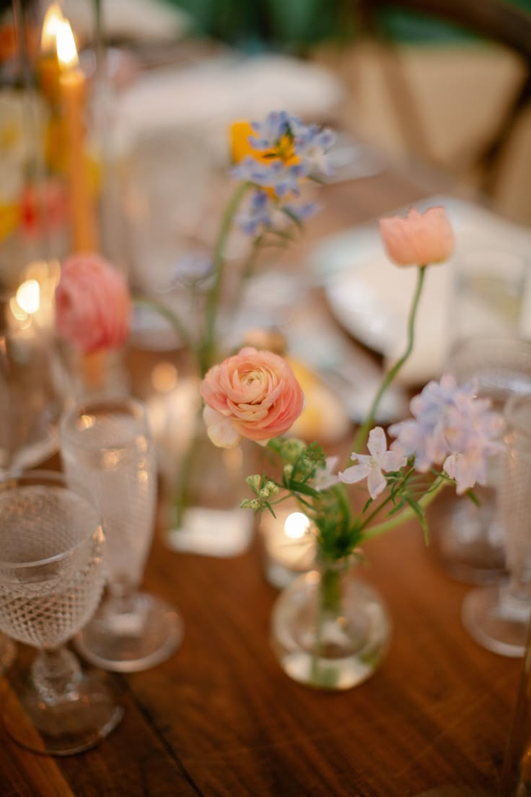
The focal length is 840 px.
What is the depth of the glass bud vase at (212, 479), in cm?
79.9
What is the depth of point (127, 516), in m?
0.67
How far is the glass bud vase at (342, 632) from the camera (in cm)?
66.5
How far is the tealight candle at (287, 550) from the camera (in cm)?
74.5
